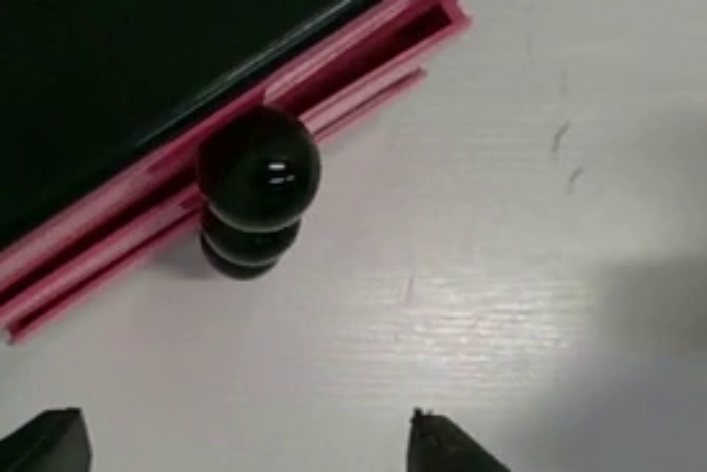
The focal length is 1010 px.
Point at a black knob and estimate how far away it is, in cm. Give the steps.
Location: (259, 166)
Edges: (202, 193), (316, 193)
Span in the image = 316 - 202 = 114 px
Actual span ≈ 2.7 cm
Distance from the camera = focal length × actual span / span in the image = 1010 × 2.7 / 114 = 23.9 cm
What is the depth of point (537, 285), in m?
0.413
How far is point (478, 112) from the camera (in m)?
0.411
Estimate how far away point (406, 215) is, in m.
0.408
